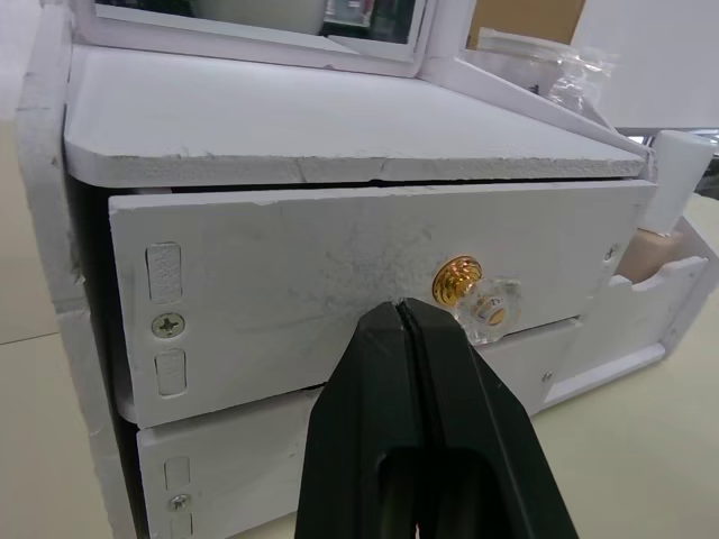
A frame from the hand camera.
1. Tell me if the point at [467, 270] is beyond 0.08 m from the camera. Yes or no?
yes
2. Estimate the distance between the camera and the point at [38, 183]. Use a full sentence.
Measured from the camera, the point at [38, 183] is 0.066 m away.
3. How far is the point at [357, 155] away from the point at [598, 57]? Use a full sentence.
Between the point at [357, 155] and the point at [598, 57], the distance is 0.249 m.
4. How far are the point at [467, 270] and the point at [510, 319] from each other? Use a full sentence.
The segment joining the point at [467, 270] and the point at [510, 319] has a length of 0.029 m.
